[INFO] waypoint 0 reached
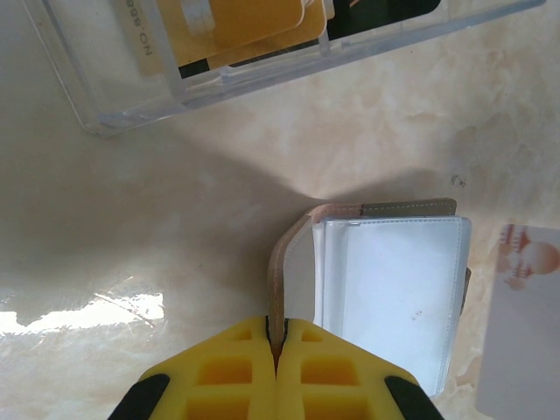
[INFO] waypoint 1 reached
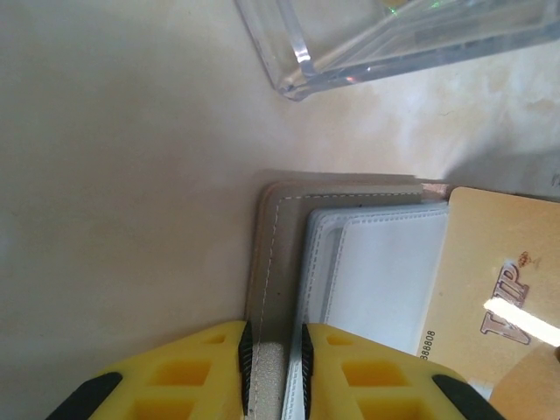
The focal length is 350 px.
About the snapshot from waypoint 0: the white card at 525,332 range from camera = 5 inches.
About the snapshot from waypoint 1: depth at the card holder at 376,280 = 4 inches.
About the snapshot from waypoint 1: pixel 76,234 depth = 3 inches.
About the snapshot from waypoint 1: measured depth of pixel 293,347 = 4 inches.
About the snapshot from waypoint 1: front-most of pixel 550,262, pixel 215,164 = Pixel 215,164.
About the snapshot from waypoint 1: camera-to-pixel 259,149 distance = 3 inches.
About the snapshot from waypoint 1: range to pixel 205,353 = 3 inches.
